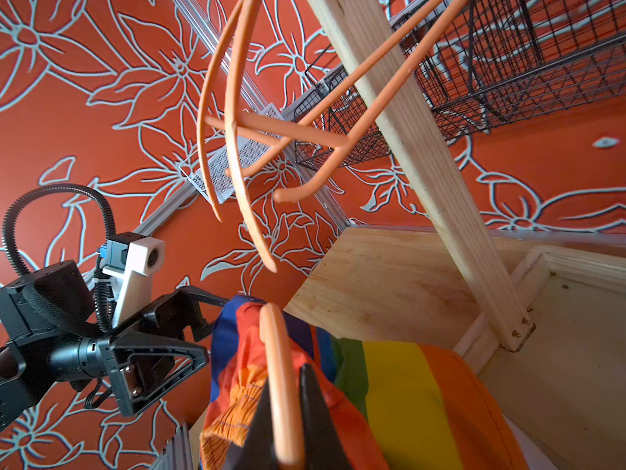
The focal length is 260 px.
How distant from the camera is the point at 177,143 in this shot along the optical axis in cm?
66.6

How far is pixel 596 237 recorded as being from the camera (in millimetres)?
444

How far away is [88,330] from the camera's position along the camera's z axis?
23.0 cm

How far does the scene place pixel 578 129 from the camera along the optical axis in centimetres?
38.2

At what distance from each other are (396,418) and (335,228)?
72.3 centimetres

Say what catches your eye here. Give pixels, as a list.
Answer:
- orange hanger (279, 365)

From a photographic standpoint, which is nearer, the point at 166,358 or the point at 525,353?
the point at 166,358

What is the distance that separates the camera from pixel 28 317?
0.218 m

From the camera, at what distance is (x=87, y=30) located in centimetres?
55.3

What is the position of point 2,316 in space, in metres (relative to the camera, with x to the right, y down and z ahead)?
(-0.280, 0.069, 0.215)

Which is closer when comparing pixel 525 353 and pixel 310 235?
pixel 525 353

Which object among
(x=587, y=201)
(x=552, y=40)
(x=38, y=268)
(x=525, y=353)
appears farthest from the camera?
(x=38, y=268)

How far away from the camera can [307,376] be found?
0.279 feet

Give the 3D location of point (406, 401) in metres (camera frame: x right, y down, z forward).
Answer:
(0.087, 0.147, 0.260)

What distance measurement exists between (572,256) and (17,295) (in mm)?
618

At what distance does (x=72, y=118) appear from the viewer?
547 mm

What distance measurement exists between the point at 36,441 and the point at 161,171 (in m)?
0.636

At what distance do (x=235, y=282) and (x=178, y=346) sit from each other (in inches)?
21.96
